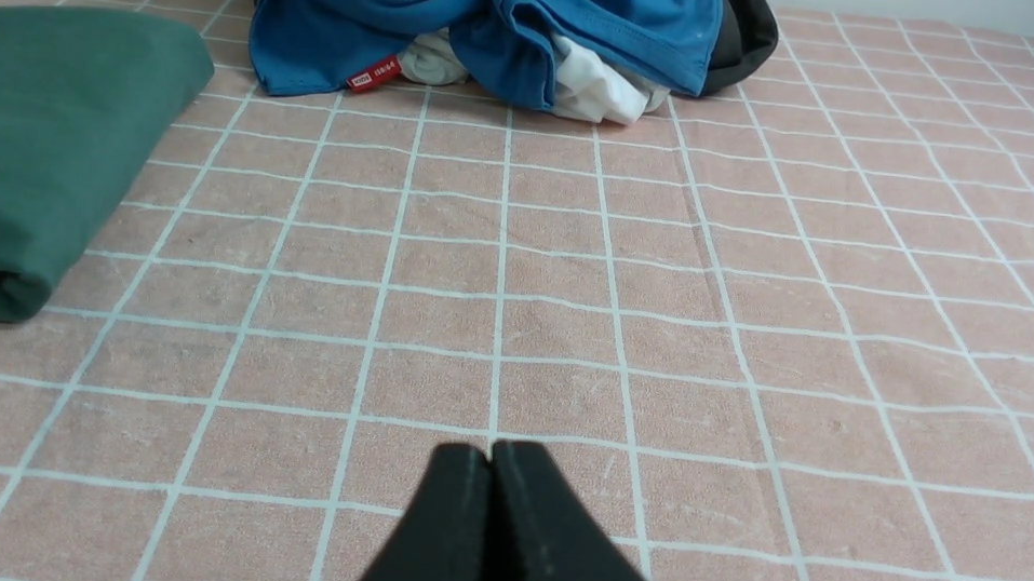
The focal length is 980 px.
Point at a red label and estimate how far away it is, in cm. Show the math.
Location: (381, 72)
Endpoints: (351, 88), (398, 64)
Apparent size = √((398 - 351)² + (88 - 64)²) = 53 px
Physical size ≈ 3.0 cm
Depth = focal length · physical size / apparent size = 980 · 3.0 / 53 = 55.5 cm
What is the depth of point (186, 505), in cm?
29.9
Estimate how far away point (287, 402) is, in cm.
34.0
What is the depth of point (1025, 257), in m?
0.474
